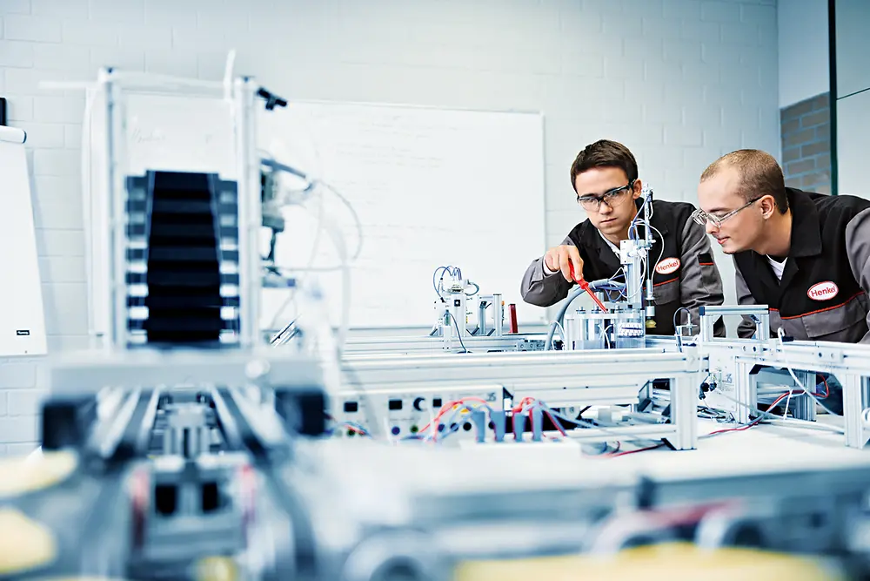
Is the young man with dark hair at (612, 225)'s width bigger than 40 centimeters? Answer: yes
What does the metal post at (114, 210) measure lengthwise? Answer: Around 45 centimeters, longest side.
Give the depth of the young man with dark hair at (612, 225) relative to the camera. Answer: 324 centimeters, roughly.
